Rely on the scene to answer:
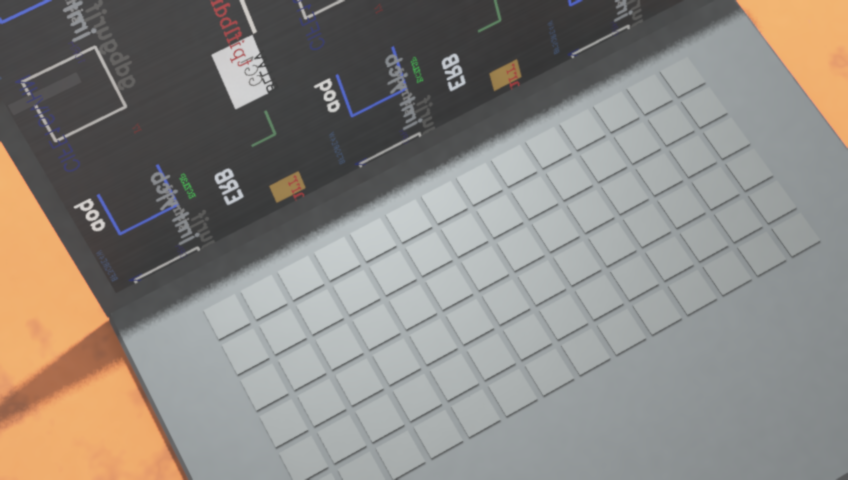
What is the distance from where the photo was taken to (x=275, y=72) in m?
0.594

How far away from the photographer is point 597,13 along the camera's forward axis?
0.654 m

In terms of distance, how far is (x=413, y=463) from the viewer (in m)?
0.599

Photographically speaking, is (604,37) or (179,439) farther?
(604,37)

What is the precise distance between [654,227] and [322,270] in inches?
6.11

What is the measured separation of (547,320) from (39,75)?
0.802 ft

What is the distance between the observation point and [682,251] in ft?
2.077

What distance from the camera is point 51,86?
55.2cm

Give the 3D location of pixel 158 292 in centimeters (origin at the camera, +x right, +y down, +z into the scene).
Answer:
(-12.2, 2.4, 63.2)

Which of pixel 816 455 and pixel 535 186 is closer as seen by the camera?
pixel 816 455

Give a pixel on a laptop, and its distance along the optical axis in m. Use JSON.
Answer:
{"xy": [448, 232], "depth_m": 0.639}

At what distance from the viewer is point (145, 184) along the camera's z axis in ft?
1.960

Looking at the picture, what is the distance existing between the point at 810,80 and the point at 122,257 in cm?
34.3

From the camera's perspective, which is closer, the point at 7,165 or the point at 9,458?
the point at 9,458

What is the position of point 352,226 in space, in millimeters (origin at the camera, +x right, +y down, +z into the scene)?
(-33, -6, 642)

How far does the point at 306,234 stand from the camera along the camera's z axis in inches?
25.25

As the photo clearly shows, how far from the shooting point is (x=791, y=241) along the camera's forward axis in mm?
634

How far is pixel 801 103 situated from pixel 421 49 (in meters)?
0.188
